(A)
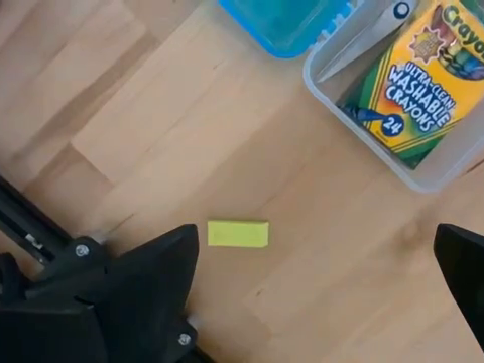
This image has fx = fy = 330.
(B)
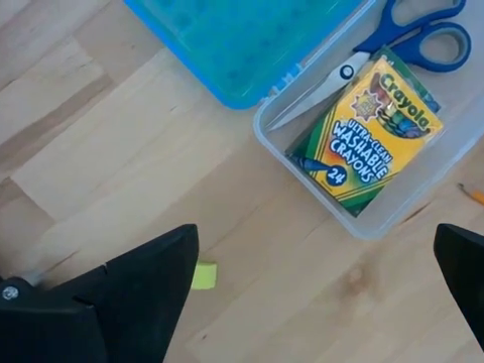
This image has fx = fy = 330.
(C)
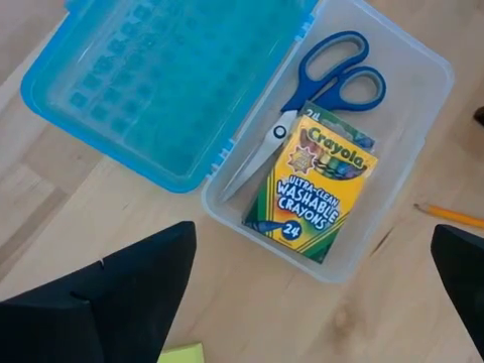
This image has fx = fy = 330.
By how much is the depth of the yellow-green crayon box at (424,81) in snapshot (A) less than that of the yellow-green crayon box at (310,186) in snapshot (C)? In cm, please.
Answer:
3.7 cm
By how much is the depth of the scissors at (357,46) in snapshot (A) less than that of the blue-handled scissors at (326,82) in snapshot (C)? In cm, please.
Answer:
4.7 cm
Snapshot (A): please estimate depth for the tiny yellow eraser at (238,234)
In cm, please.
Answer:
27.3 cm
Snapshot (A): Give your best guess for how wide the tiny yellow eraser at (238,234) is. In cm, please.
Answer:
2.4 cm
